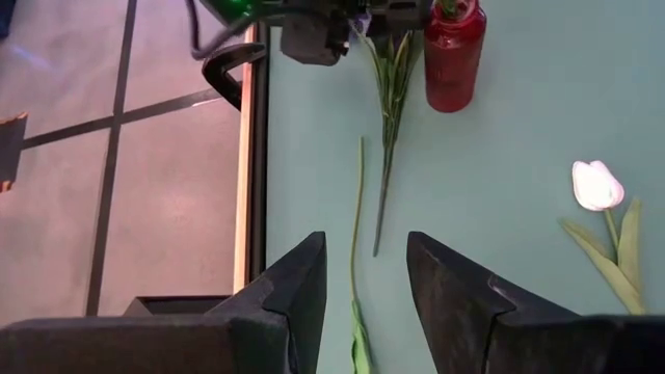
If you measured straight from point <586, 218> to point <166, 256> with a ruler, what would you get? Roughly is fine. Estimated: 61 in.
If you measured straight from point <430, 148> to point <531, 221> with a ruler, what would you get? Roughly is fine. Estimated: 5 in.
If you measured straight from point <645, 34> to point <553, 198> with a ruler, what would you get? Roughly is fine. Estimated: 8 in.
Quick one: depth of point <430, 148>? Roughly is fine. Point <430, 148> sits about 15 in away.
I want to know how far point <553, 198> is from the camera. Roughly is fine. Around 13 in.
How far does point <531, 221> lie from the point of view of this shot? Roughly is fine. About 13 in.
From where this photo was taken, how far away is point <561, 58>? Roughly is fine. Its depth is about 14 in.
